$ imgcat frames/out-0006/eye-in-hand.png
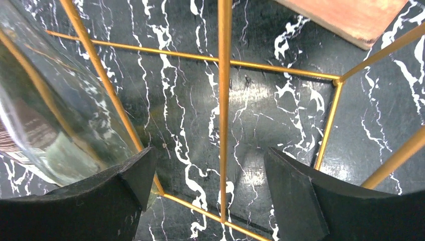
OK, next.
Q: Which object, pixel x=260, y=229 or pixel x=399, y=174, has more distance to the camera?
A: Pixel x=260, y=229 sits farther back.
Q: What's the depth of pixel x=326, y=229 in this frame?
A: 6.8 cm, roughly.
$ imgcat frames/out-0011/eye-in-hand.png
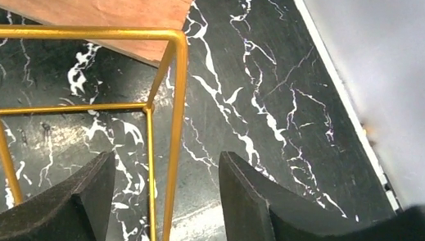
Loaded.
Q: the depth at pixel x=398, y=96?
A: I'd say 37.2 cm.
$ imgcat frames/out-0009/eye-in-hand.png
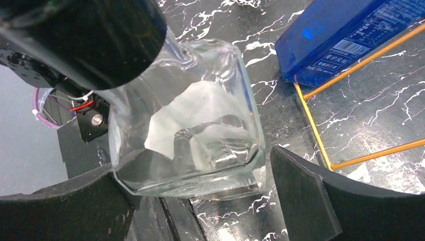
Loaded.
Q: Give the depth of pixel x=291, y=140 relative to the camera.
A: Depth: 26.5 cm.
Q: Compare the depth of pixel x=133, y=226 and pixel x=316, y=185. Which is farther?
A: The more distant is pixel x=133, y=226.
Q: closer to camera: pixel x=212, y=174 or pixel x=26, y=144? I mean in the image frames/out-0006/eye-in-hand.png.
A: I'd say pixel x=26, y=144.
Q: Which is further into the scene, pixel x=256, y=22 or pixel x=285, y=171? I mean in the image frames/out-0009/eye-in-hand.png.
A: Pixel x=256, y=22 is the farther one.
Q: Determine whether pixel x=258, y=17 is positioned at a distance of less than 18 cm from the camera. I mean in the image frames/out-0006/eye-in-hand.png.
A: nope
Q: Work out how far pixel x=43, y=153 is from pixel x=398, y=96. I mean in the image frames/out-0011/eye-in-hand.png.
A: Straight line: 34.9 cm.
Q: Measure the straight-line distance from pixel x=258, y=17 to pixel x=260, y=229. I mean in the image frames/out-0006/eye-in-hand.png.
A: They're about 25.7 cm apart.
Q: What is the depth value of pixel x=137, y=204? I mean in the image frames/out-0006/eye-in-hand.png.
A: Maybe 11.1 cm.
